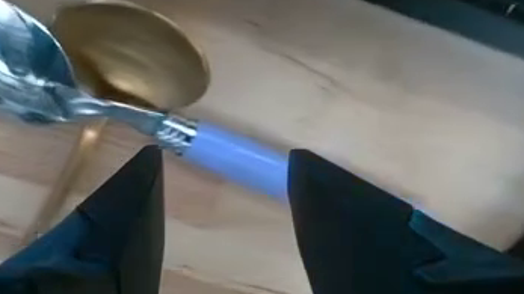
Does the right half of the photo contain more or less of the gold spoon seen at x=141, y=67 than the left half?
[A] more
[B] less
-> B
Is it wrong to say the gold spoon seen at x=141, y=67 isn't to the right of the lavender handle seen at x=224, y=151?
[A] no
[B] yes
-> A
